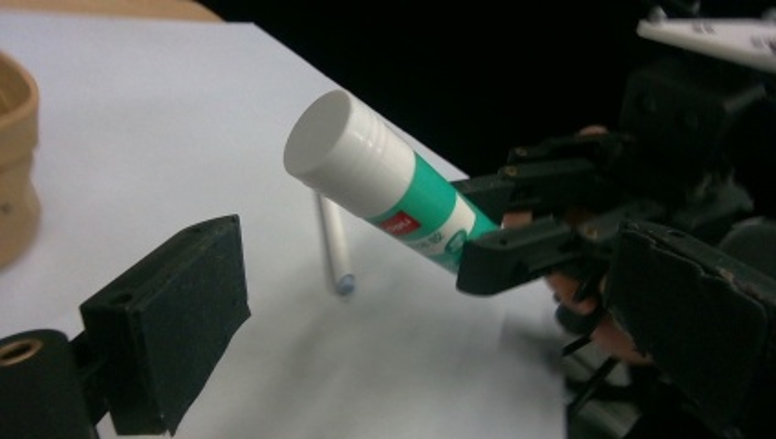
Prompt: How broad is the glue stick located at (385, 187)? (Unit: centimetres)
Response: Just about 2.3 cm.

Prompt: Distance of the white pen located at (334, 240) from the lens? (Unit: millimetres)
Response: Somewhere near 272 mm.

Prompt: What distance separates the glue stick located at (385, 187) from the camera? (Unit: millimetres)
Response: Close to 105 mm.

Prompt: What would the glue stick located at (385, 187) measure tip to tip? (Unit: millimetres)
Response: Roughly 64 mm.

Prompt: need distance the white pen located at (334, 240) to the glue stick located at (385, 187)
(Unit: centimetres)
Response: approx 17.3 cm

